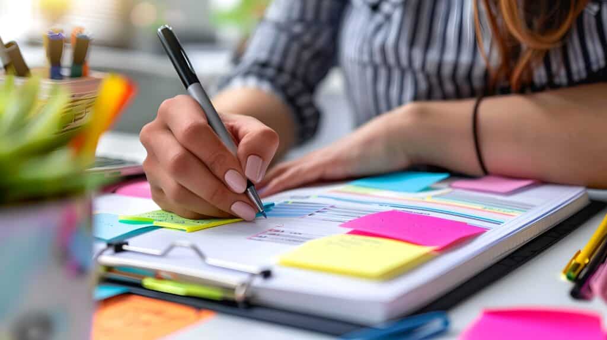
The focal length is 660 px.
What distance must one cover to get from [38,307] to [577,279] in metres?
0.29

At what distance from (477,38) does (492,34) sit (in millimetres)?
30

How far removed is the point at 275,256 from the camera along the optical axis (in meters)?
0.38

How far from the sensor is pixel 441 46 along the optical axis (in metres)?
0.79

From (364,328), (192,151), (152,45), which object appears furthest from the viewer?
(152,45)

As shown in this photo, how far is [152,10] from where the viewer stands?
85.5 inches

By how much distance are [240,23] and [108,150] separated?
4.32 feet

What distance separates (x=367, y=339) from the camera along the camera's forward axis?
0.30m

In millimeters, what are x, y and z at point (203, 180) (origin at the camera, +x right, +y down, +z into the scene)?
(-73, 8, 484)

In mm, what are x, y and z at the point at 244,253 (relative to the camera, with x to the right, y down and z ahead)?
(-35, 50, 396)

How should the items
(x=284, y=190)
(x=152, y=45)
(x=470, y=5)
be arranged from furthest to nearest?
(x=152, y=45) > (x=470, y=5) > (x=284, y=190)

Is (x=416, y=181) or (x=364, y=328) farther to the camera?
(x=416, y=181)

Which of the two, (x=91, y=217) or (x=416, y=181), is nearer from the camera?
(x=91, y=217)

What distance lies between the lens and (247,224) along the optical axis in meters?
0.47

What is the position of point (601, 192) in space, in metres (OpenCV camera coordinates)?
(0.29, 0.02, 0.64)

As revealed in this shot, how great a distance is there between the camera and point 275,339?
0.31 metres

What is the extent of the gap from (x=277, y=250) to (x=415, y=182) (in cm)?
24

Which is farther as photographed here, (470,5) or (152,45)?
(152,45)

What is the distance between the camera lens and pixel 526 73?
716 mm

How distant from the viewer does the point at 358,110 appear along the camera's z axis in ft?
3.15

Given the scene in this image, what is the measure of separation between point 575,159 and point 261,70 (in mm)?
445

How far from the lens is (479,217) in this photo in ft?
1.57

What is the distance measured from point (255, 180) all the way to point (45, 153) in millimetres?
253
